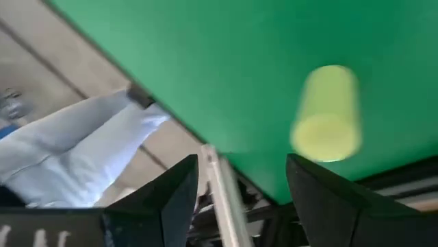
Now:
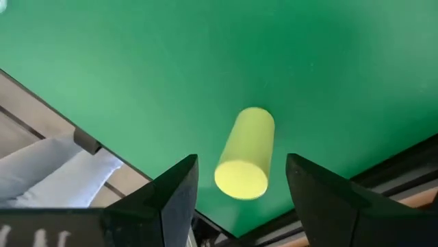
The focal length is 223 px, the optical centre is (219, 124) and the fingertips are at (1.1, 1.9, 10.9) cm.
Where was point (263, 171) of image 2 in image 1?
[351, 127]
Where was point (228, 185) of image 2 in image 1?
[310, 143]
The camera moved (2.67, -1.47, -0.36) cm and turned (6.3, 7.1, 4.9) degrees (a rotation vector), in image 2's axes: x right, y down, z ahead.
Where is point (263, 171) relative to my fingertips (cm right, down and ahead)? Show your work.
In image 1: (351, 127)
Lens distortion: small
Corrected for the turn = (351, 127) rotated by (-6.3, -7.1, -4.9) degrees = (317, 141)
Shift in x = 317 - 263 = 54 px
Pixels from centre = 317 - 219 = 98 px
Depth = (focal length * move right - pixels from centre * move ahead) / shift = (223 * 2.67 - 98 * (-0.36)) / 54 = (595.41 - (-35.28)) / 54 = 630.69 / 54 = 11.7 cm
Right of the camera = (x - centre x) * depth / focal length = (263 - 219) * 11.7 / 223 = 2.3 cm
Down from the camera = (y - centre y) * depth / focal length = (171 - 124) * 11.7 / 223 = 2.5 cm
From the fingertips = (right, down, depth) - fingertips = (2.3, 2.5, 11.7) - (1.1, 1.9, 10.9) = (1.2, 0.6, 0.8) cm
Between the fingers? maybe
